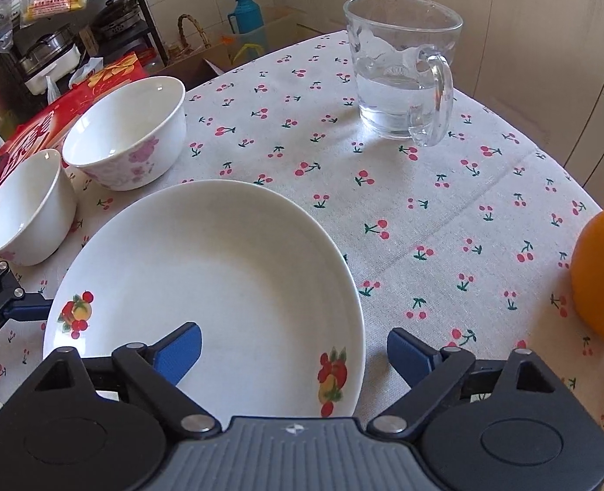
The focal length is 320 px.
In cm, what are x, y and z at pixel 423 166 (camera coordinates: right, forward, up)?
(8.7, 21.7, 5.7)

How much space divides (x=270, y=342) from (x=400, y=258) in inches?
3.43

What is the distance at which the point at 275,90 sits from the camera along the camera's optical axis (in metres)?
0.286

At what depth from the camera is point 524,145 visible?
21.9 cm

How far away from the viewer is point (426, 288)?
0.567 ft

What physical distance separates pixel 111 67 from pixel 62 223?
445 millimetres

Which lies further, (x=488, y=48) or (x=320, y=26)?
(x=320, y=26)

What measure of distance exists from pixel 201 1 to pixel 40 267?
5.261ft

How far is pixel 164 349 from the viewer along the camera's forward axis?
0.106m

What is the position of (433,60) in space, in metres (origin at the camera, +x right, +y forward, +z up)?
(0.076, 0.155, 0.107)

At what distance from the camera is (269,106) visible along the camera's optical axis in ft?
0.896

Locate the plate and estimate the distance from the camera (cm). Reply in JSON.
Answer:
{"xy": [201, 269], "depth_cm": 19.5}

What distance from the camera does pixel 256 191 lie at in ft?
0.570

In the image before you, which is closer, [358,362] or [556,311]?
[358,362]

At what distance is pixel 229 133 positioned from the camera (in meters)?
0.259

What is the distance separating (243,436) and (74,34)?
141.6cm

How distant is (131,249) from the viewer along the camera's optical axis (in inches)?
7.39

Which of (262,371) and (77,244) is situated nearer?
(262,371)
